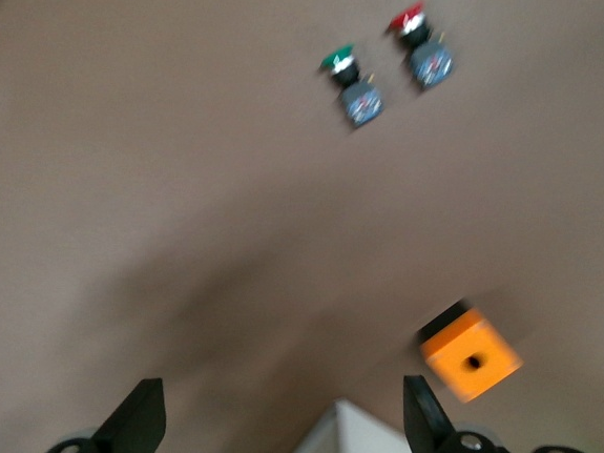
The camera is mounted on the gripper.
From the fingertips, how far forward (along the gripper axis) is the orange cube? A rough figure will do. 284mm
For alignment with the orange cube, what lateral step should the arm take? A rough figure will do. 186mm to the right
